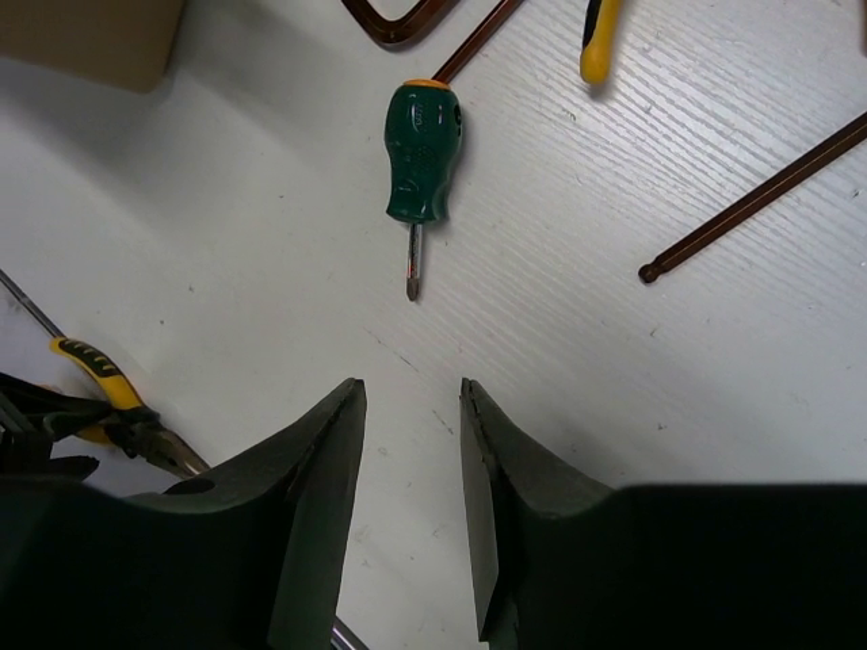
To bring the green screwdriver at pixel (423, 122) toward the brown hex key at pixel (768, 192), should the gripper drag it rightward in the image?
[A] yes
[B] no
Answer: [A]
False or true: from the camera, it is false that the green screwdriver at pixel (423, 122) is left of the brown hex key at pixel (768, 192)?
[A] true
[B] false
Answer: [B]
